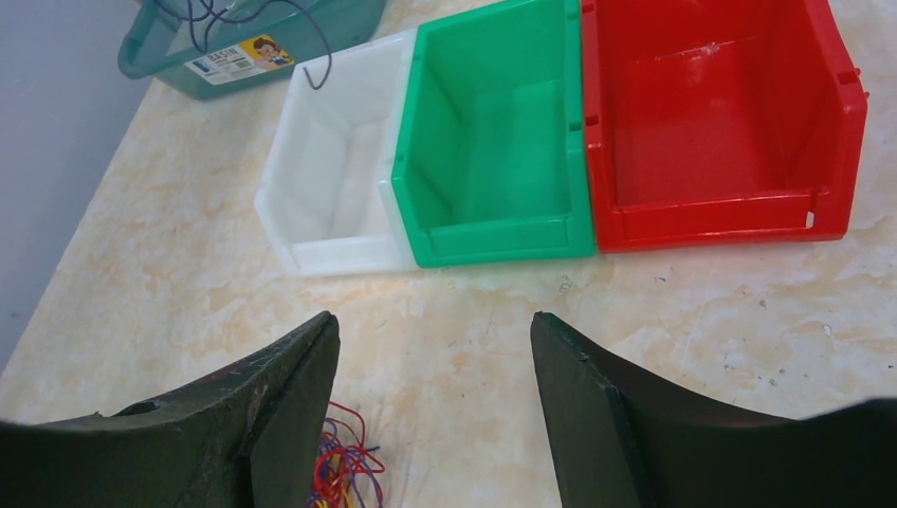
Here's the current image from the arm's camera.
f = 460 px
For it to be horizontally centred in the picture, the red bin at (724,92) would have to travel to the left.
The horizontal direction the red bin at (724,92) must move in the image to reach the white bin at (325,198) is left.
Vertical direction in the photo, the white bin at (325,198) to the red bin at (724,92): up.
